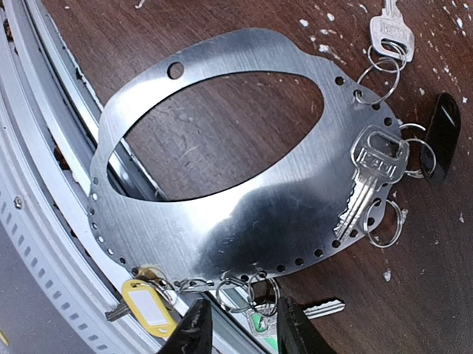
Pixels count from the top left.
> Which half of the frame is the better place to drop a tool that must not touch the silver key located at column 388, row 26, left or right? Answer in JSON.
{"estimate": "left"}
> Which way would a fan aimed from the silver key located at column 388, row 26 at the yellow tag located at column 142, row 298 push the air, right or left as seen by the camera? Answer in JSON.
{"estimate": "left"}
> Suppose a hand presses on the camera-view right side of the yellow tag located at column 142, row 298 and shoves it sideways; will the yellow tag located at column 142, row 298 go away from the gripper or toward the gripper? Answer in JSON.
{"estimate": "away from the gripper"}
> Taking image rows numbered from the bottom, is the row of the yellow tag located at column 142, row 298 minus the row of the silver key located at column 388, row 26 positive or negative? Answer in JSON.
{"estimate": "negative"}
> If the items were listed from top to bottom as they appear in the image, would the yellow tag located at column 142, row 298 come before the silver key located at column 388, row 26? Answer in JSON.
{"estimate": "no"}
